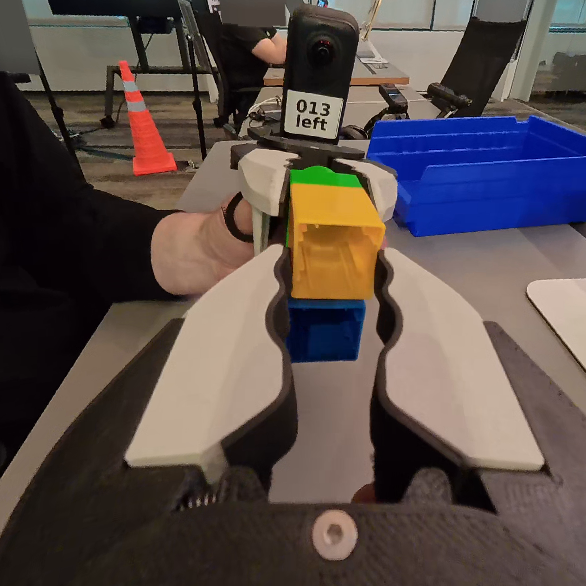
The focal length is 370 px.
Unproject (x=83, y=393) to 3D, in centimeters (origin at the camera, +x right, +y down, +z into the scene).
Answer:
(-15.9, 7.5, 31.8)

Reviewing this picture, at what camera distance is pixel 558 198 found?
452 mm

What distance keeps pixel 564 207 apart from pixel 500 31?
1060mm

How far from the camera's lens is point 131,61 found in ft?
15.085

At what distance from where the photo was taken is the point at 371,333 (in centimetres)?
34.8

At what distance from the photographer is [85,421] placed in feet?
0.246

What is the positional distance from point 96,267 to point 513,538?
0.384 metres

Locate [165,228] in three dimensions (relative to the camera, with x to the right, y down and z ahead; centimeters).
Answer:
(-11.2, -6.2, 35.4)

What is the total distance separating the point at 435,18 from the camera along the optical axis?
4.308 meters

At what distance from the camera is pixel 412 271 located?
0.109 meters

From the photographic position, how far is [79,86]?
4825 millimetres

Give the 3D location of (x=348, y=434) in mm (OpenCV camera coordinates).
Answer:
(43, 99, 270)

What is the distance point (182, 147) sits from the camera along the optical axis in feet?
10.923

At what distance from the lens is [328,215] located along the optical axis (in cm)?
12.7
